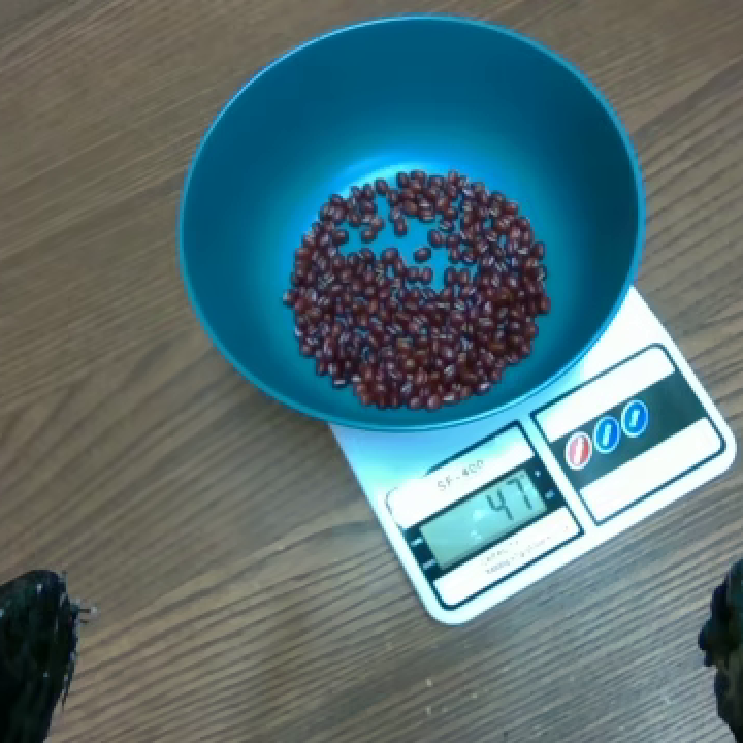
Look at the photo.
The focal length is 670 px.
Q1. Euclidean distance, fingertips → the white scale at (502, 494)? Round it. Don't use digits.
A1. twenty centimetres

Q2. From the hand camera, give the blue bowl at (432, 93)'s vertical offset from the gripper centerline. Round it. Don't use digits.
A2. up: five centimetres

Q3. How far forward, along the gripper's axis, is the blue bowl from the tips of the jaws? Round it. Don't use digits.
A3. twenty-four centimetres

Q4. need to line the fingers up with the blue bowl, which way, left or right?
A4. right

